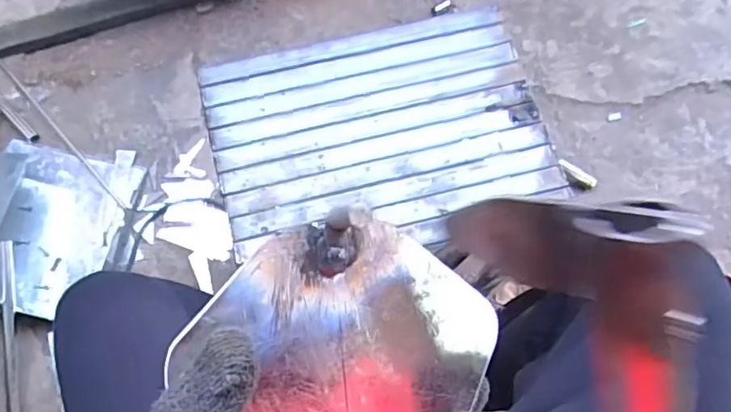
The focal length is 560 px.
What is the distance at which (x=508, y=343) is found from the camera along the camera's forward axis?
0.582 metres

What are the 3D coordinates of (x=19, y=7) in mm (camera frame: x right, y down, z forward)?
(-664, -376, 1091)

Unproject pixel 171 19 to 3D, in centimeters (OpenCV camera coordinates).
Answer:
(-38.0, -36.0, 112.1)

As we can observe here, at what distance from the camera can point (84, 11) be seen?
106.9cm

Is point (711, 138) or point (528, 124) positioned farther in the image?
point (711, 138)

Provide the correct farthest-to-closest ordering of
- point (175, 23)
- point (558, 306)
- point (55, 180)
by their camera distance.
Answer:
point (175, 23) → point (55, 180) → point (558, 306)

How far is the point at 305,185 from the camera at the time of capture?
585 mm

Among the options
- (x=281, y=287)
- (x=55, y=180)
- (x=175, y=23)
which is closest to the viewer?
(x=281, y=287)

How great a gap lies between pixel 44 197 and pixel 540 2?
99.7cm

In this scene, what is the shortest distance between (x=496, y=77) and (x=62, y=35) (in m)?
0.858

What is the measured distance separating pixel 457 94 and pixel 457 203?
5.03 inches

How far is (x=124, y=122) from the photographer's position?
103.7 cm

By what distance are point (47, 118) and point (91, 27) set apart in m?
0.193

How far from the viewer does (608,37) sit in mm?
1133

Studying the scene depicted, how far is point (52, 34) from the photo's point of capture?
1073 mm

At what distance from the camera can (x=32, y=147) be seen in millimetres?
1002

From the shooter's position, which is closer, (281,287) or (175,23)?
(281,287)

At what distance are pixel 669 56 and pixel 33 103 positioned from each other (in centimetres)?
119.4

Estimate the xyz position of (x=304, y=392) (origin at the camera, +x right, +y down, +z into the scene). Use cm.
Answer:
(-2.3, 6.9, 20.0)

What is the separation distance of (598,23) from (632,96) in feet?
0.547

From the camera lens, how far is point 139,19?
111.2 centimetres

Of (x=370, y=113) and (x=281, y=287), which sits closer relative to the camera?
(x=281, y=287)

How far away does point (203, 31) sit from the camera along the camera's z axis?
1.113 metres
